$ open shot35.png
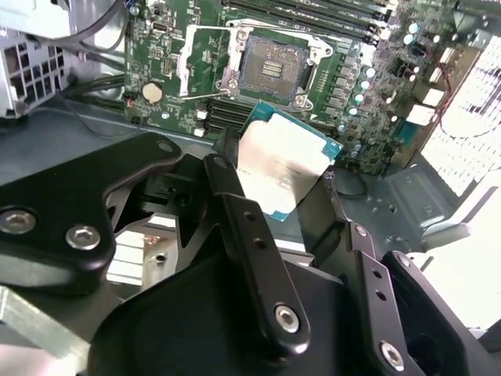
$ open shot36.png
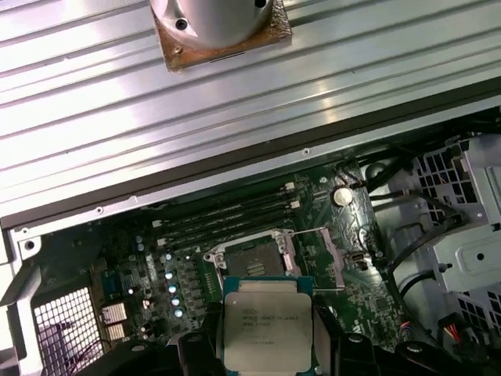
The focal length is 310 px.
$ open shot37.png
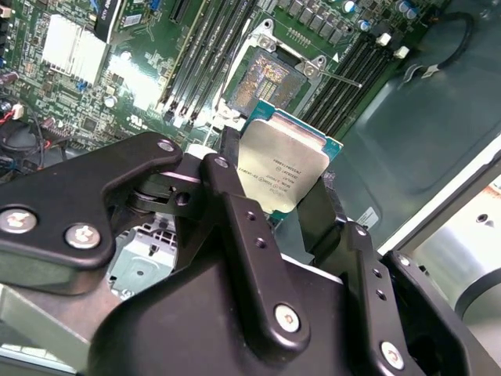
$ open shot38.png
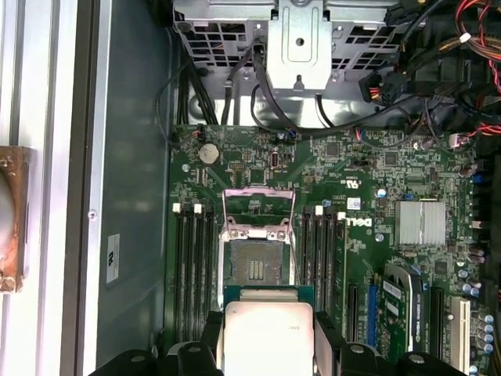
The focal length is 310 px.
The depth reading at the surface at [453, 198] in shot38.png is 12.0 inches.
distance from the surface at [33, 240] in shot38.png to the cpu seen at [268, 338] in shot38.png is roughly 12.3 inches
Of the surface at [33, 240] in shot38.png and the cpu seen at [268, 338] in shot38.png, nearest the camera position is the cpu seen at [268, 338] in shot38.png.
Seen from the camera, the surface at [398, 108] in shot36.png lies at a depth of 7.8 inches.
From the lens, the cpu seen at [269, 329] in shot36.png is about 5.7 inches away.
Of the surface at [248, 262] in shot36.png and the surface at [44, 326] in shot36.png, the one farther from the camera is the surface at [248, 262] in shot36.png.
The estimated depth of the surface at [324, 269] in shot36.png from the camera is 13.3 inches.
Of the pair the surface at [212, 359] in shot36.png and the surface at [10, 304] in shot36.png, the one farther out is the surface at [10, 304] in shot36.png.
